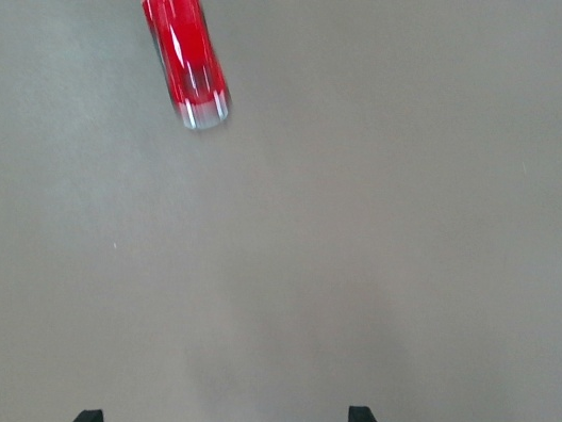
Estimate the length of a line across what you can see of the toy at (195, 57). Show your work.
Real size ≈ 4.4 cm
Edge pixels: (163, 68), (214, 51)
Apparent size = sqrt((214 - 163)^2 + (68 - 51)^2) = 54 px
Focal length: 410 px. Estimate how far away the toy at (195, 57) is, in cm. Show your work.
Depth = focal length * real size / apparent size = 410 * 4.4 / 54 = 33.4 cm
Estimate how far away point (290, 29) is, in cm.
36.3
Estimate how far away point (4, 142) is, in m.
0.344
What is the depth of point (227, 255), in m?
0.364
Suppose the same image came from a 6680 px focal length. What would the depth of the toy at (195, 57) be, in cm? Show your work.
Depth = focal length * real size / apparent size = 6680 * 4.4 / 54 = 544.3 cm
